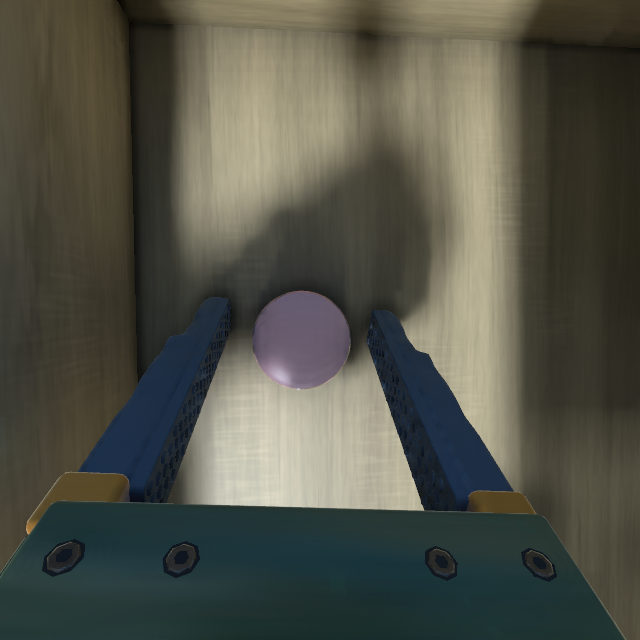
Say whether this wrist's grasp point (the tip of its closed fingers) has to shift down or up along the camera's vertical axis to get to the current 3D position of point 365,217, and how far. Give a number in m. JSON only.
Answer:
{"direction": "up", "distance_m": 0.050}

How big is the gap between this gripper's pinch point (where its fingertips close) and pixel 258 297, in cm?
2.5

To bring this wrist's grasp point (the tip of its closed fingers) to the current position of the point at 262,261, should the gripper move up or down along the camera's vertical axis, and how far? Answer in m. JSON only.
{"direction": "up", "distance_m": 0.028}

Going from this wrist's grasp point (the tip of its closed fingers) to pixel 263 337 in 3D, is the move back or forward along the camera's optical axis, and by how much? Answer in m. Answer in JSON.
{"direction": "back", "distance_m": 0.019}

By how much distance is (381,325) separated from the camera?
15.2 centimetres

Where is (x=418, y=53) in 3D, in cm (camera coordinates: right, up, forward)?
(4.8, 13.1, 18.0)

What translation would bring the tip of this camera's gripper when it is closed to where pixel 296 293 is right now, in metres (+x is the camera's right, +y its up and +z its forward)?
(-0.001, 0.011, -0.018)

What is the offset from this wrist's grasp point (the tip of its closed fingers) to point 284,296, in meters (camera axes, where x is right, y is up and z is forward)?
(-0.006, 0.010, -0.018)

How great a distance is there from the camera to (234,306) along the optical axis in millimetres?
175

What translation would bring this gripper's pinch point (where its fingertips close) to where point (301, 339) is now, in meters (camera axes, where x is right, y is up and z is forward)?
(0.001, -0.008, -0.019)

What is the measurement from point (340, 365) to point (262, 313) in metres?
0.038

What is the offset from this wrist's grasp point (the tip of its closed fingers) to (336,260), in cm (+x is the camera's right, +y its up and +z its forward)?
(1.7, 2.9, 1.1)

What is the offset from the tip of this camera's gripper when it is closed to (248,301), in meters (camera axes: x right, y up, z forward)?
(-0.025, 0.009, 0.007)

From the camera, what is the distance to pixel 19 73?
0.098 m

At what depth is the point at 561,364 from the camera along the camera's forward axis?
19.0 centimetres

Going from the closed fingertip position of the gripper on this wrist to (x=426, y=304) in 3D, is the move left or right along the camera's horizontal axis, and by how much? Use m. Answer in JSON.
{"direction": "right", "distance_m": 0.062}

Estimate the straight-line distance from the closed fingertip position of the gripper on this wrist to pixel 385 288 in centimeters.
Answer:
4.6

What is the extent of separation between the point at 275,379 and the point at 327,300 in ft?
0.127

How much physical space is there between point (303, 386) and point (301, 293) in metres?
0.038

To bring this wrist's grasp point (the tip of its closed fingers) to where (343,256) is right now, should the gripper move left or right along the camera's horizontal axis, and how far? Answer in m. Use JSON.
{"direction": "right", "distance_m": 0.020}
